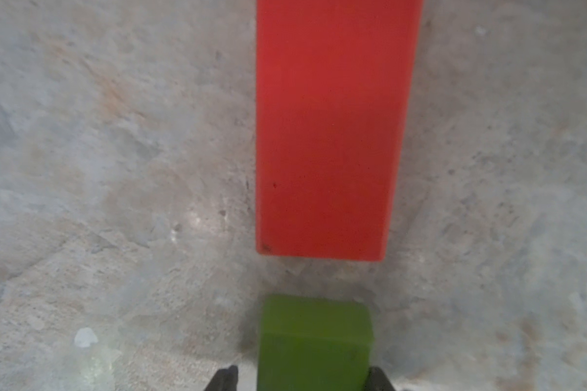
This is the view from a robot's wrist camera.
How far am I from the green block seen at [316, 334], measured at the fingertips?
19 mm
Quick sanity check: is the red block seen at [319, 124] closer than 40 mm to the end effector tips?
no
